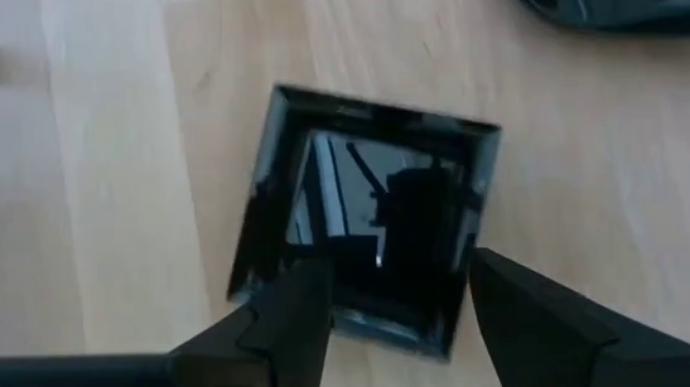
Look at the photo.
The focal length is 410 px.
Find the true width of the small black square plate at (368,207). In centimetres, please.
6.6
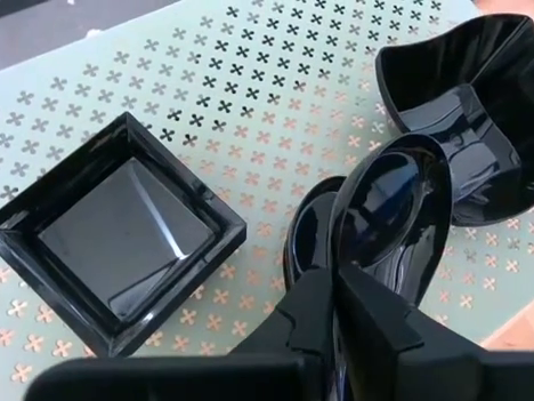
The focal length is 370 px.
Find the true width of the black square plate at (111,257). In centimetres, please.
6.5
